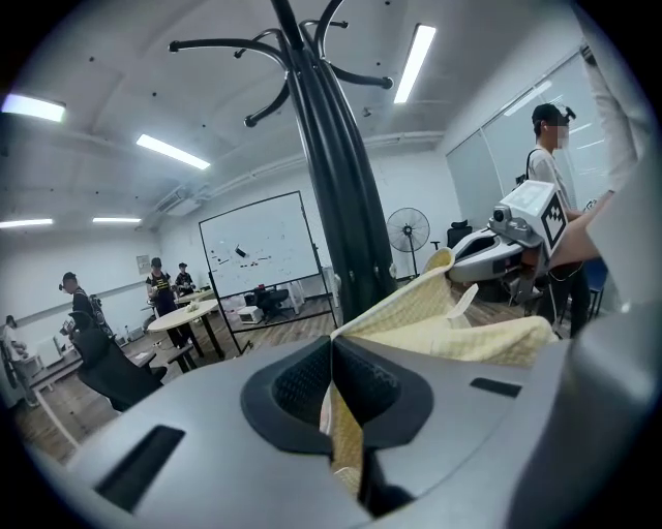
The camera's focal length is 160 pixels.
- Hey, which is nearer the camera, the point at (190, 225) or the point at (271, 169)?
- The point at (271, 169) is the nearer one.
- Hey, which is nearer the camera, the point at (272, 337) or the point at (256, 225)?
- The point at (256, 225) is the nearer one.
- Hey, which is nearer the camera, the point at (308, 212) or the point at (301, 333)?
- The point at (301, 333) is the nearer one.
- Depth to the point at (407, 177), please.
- Its depth is about 2.96 m.
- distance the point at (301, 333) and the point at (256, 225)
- I'd say 1.53 m.
